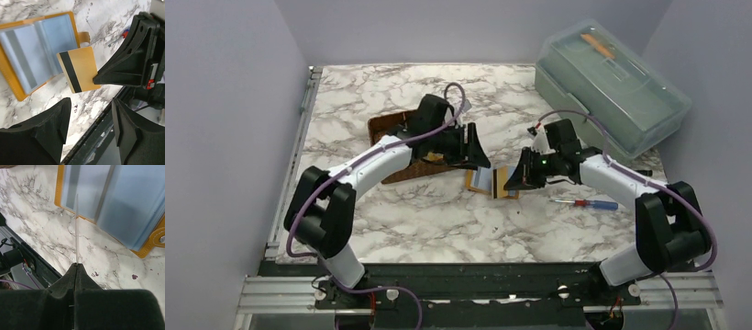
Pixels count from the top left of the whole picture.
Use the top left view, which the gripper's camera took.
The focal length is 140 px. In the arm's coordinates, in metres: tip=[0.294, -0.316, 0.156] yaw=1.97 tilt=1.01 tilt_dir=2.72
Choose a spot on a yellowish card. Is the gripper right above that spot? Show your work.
Yellowish card: at (78, 68)
Spot straight below the gripper: (41, 84)
Gap right in the picture: about 0.041 m
Gap up in the picture: about 0.025 m
Picture right, in the arm's axes = (cos(yaw), sin(yaw)) = (cos(1.97), sin(1.97)) = (-0.389, 0.921)
Picture up, in the arm's axes = (-sin(yaw), cos(yaw)) = (-0.921, -0.389)
Move = gap right * picture right + gap up * picture up = 0.041 * (-0.389, 0.921) + 0.025 * (-0.921, -0.389) = (-0.039, 0.028) m
Goal = tip + move = (0.294, -0.316) + (-0.039, 0.028) = (0.255, -0.288) m
Length of the move = sqrt((-0.039)^2 + 0.028^2) = 0.048 m
Lined up (within 0.02 m)? 0.048 >= 0.02, so no
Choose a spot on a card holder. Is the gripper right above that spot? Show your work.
Card holder: at (34, 48)
Spot straight below the gripper: (41, 84)
Gap right in the picture: about -0.003 m
Gap up in the picture: about 0.058 m
Picture right, in the arm's axes = (cos(yaw), sin(yaw)) = (cos(1.97), sin(1.97)) = (-0.389, 0.921)
Picture up, in the arm's axes = (-sin(yaw), cos(yaw)) = (-0.921, -0.389)
Move = gap right * picture right + gap up * picture up = -0.003 * (-0.389, 0.921) + 0.058 * (-0.921, -0.389) = (-0.052, -0.025) m
Goal = tip + move = (0.294, -0.316) + (-0.052, -0.025) = (0.242, -0.341) m
Length of the move = sqrt((-0.052)^2 + (-0.025)^2) = 0.058 m
Lined up (within 0.02 m)? 0.058 >= 0.02, so no
